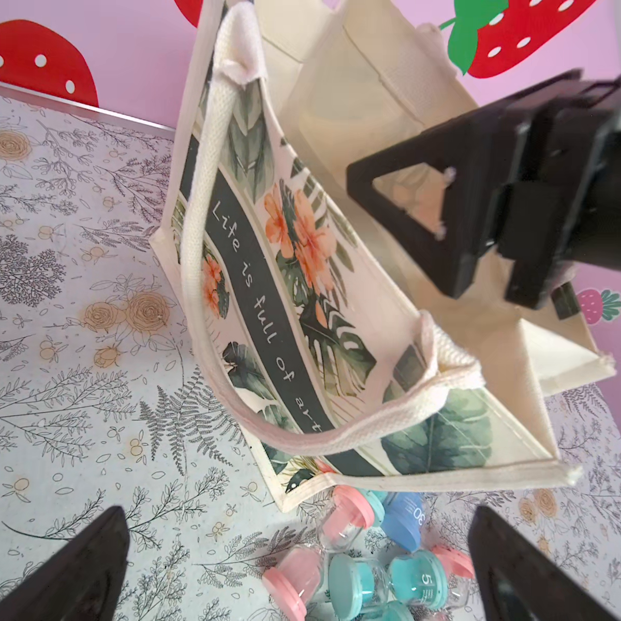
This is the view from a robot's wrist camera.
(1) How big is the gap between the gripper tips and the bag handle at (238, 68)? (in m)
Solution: 0.182 metres
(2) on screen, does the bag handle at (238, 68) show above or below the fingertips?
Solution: above
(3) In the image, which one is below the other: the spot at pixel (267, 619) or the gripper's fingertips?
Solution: the spot at pixel (267, 619)
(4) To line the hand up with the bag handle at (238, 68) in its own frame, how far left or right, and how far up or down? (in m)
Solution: left: 0.031 metres, then up: 0.114 metres
